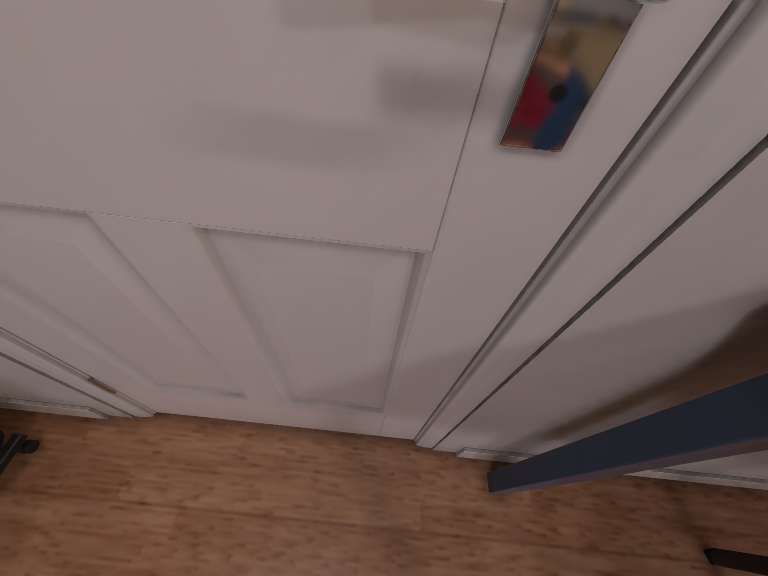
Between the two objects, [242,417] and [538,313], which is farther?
[242,417]

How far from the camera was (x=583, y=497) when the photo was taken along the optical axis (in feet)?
2.945

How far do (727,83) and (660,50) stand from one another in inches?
1.49

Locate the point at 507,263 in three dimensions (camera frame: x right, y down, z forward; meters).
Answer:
(0.119, -0.024, 0.301)

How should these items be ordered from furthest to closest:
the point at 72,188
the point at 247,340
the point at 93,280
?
the point at 247,340, the point at 93,280, the point at 72,188

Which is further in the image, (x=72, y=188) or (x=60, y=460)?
(x=60, y=460)

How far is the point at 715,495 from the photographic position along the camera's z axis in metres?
0.927

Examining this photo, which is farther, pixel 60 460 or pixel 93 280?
pixel 60 460

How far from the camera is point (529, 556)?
809 mm

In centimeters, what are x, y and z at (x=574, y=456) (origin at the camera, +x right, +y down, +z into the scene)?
(33.3, 29.5, 54.6)

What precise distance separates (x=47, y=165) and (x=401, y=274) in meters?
0.320

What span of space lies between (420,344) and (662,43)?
36.7 cm

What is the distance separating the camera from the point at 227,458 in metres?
0.889

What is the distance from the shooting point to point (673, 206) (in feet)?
0.717

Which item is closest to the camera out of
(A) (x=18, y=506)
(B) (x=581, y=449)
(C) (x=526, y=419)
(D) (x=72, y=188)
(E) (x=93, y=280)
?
(D) (x=72, y=188)

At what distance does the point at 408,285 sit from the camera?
360mm

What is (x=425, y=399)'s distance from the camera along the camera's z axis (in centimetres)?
64.1

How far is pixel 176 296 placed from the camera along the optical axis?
1.317ft

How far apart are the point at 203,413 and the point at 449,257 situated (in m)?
0.929

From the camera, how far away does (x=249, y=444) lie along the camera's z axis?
91.4 centimetres

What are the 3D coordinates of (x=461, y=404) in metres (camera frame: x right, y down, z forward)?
(0.149, 0.224, 0.600)

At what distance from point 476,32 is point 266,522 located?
1047 millimetres

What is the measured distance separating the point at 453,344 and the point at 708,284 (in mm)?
264
